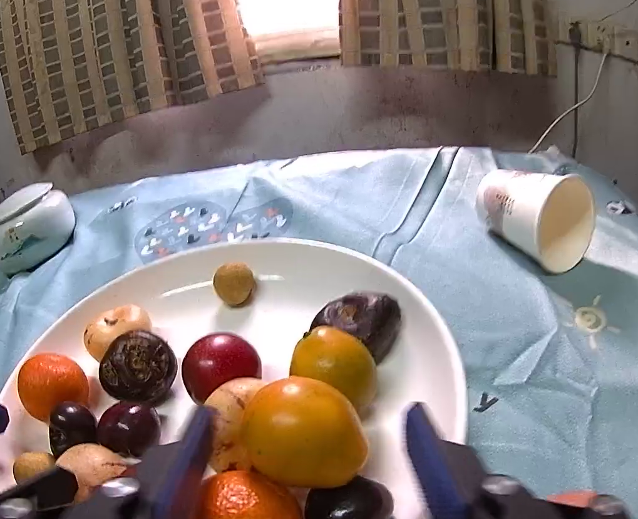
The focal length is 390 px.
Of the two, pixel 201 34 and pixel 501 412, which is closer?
pixel 501 412

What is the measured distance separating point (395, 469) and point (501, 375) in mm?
80

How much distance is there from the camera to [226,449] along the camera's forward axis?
0.412 ft

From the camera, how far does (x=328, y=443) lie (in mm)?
107

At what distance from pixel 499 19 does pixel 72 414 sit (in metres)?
0.87

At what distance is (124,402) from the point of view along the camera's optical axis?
159 mm

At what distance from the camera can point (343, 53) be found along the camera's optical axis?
28.55 inches

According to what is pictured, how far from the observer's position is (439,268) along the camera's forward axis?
269mm

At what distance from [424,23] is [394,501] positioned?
0.78 meters

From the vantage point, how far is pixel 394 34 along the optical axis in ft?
2.31

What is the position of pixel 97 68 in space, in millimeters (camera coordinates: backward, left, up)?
(-872, 618, 572)

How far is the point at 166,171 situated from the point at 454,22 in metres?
0.86

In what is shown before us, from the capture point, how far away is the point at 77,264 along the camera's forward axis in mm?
358

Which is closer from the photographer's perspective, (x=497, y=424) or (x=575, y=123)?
(x=497, y=424)

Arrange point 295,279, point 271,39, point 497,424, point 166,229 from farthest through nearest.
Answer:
point 271,39
point 166,229
point 295,279
point 497,424

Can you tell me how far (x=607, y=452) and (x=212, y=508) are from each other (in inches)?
6.57

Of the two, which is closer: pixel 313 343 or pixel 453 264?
pixel 313 343

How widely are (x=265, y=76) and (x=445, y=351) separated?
2.967ft

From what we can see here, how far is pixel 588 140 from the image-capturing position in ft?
2.56

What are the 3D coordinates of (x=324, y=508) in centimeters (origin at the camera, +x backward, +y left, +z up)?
(-11.1, -0.2, -8.3)

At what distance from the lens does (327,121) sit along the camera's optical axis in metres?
0.93

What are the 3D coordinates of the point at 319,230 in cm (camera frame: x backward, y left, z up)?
(-32.9, 0.0, 2.5)

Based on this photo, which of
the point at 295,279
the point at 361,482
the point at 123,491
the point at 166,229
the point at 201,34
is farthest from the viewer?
the point at 201,34
